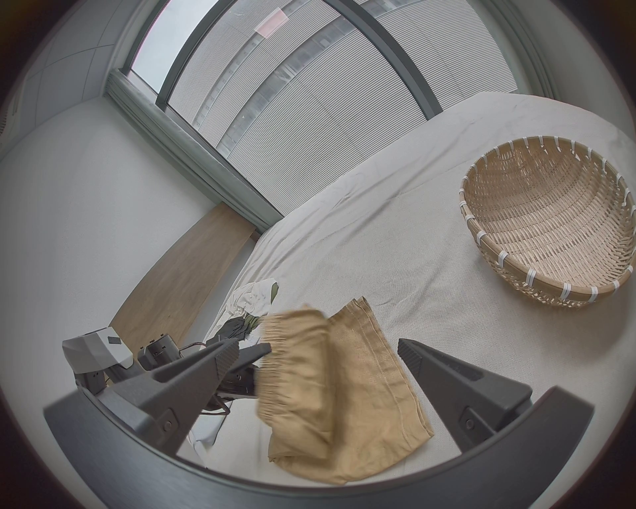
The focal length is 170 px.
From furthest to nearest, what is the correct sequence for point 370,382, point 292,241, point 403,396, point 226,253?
1. point 226,253
2. point 292,241
3. point 370,382
4. point 403,396

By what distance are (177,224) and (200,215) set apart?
0.221 metres

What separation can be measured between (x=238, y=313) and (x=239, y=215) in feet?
3.466

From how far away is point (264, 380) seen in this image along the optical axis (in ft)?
0.473

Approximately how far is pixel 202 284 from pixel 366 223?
1.043 m

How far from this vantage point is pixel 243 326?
1.772 feet

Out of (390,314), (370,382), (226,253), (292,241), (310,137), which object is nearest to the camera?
(370,382)

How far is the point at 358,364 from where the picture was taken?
0.720 ft

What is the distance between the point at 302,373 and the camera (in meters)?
0.154

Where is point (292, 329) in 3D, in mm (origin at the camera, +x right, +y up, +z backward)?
(-29, -85, -189)

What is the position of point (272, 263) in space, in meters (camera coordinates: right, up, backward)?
(-0.209, -0.039, -0.782)

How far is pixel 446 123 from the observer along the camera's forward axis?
1.723ft

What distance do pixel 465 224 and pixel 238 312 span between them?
2.385ft

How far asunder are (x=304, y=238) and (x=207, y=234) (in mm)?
876

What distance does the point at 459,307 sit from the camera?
175 mm

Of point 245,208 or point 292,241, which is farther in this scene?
point 245,208

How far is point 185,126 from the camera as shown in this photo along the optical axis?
39.11 inches

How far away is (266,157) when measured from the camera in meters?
1.179

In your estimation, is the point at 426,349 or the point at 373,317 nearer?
the point at 426,349

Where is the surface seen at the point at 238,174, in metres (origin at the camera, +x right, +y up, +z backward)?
(-0.659, 0.672, -1.273)

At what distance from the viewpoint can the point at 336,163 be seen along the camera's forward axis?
44.14 inches

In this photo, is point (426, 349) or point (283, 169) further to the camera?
point (283, 169)

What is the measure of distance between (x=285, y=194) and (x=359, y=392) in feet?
4.562
